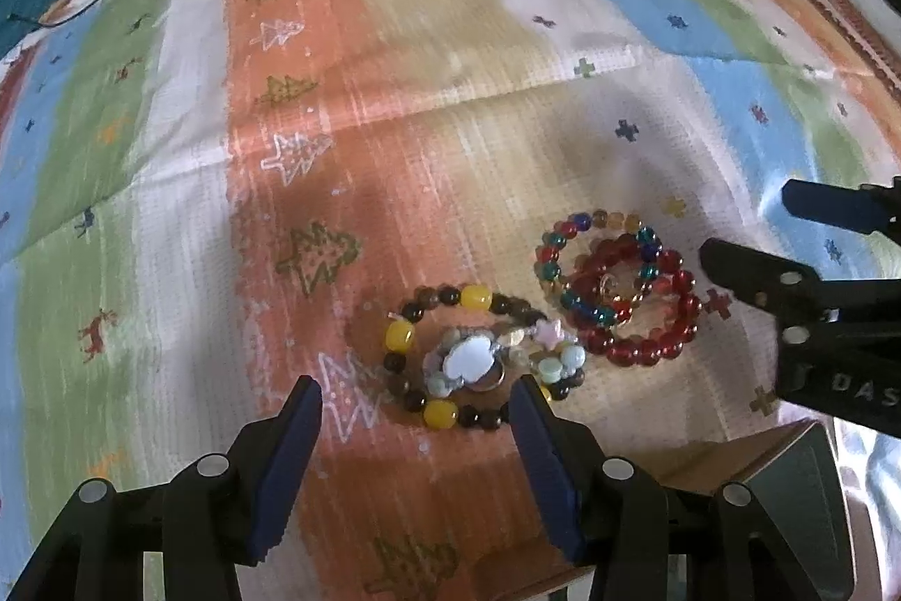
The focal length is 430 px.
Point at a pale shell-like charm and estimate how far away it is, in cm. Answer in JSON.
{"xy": [469, 360], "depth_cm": 17.1}
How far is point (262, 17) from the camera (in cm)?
28.2
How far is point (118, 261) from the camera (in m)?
0.204
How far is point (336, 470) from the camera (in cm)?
16.1
